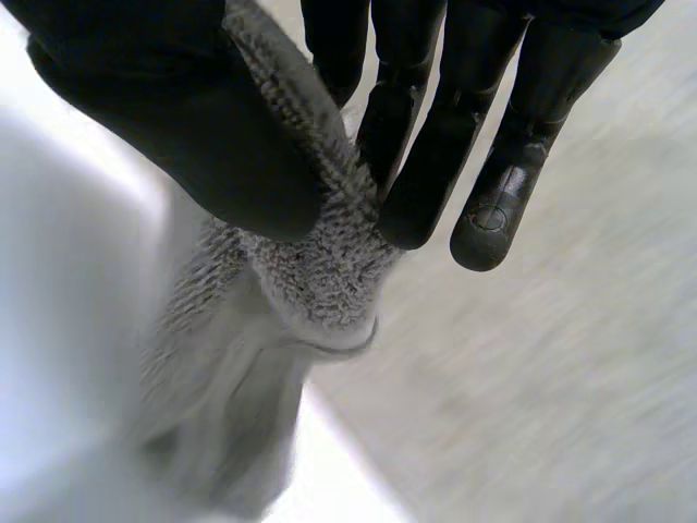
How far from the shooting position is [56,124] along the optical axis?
0.61m

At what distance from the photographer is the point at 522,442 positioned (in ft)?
1.81

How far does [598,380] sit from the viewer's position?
531mm

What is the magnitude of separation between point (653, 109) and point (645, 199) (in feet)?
0.37

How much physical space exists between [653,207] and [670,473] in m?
0.32

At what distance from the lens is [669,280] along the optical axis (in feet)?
1.69

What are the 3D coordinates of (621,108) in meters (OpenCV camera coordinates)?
(0.347, -0.188, 0.533)

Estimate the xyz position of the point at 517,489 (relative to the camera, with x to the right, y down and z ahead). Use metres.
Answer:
(0.225, 0.301, 0.552)

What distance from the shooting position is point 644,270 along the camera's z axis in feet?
1.71

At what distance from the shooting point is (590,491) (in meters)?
0.53

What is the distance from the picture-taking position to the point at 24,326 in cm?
34.6

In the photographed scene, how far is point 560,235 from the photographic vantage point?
548mm

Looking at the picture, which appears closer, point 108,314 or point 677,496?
point 108,314

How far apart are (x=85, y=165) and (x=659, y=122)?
75.8 cm

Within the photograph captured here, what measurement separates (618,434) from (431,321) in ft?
0.86

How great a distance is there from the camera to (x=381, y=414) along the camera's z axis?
23.67 inches

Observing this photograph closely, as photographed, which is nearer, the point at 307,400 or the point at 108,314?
the point at 108,314

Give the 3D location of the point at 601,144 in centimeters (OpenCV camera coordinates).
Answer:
(32.5, -14.4, 53.8)

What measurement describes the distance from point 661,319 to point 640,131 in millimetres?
233

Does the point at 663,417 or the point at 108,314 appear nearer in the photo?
the point at 108,314

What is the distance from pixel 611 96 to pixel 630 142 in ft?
0.21
